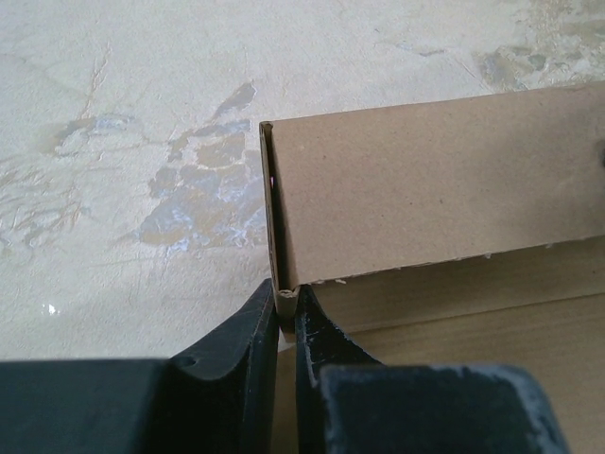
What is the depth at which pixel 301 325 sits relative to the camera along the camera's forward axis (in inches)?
3.92

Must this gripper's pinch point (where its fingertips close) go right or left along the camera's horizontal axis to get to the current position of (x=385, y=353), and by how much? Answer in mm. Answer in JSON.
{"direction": "right", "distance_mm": 42}

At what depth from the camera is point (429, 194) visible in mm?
94

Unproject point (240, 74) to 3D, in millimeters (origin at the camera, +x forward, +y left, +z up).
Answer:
(233, 43, 99)

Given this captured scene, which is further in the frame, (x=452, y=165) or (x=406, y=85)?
(x=406, y=85)

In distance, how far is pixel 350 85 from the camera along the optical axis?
231 mm

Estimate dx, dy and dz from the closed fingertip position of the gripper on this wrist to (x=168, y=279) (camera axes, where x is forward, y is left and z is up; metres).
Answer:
(0.029, 0.059, 0.001)

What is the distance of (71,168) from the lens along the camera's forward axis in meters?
0.202

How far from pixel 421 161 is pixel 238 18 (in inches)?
8.54

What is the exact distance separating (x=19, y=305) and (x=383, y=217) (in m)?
0.178

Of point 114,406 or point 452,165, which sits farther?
point 452,165

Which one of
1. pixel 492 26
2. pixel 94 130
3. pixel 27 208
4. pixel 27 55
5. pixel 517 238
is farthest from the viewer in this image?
pixel 492 26

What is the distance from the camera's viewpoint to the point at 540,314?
0.168 metres

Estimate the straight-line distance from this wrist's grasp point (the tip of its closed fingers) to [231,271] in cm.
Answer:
4.3

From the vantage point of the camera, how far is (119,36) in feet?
0.802

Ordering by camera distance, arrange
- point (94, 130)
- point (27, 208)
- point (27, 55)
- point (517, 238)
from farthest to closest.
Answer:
point (27, 55), point (94, 130), point (27, 208), point (517, 238)

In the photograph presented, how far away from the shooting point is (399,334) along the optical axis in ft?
0.543

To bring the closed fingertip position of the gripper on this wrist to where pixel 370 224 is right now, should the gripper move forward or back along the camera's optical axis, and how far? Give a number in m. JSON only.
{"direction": "back", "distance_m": 0.057}

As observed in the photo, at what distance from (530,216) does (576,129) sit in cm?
3.3

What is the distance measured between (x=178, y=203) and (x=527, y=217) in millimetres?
161

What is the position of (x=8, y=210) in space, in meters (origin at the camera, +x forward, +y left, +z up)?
(0.190, 0.157, 0.010)

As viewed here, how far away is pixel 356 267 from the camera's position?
3.43 inches

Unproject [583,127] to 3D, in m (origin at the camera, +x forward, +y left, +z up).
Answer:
(0.104, -0.078, 0.029)

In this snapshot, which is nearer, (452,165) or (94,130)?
(452,165)

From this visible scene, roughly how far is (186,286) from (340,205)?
11.2 centimetres

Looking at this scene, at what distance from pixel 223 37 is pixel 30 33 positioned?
0.128m

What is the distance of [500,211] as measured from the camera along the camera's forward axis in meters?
0.093
